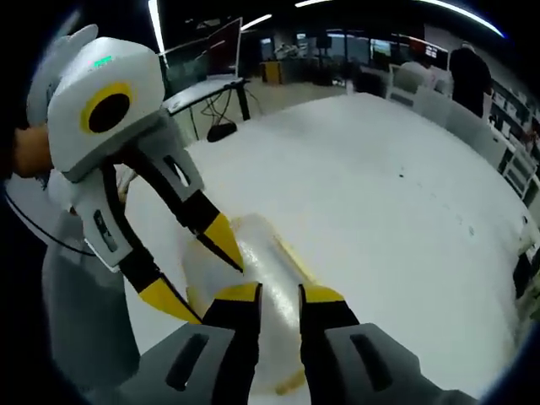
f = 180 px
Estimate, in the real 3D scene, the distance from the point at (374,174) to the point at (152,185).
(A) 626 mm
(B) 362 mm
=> B
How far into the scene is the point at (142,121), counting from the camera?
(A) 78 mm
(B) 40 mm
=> A
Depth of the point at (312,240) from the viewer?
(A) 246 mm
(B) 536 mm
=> A
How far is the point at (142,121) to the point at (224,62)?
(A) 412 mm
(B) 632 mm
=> B
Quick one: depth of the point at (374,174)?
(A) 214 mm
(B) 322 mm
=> B
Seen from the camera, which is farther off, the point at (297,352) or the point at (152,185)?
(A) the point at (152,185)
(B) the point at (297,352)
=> B
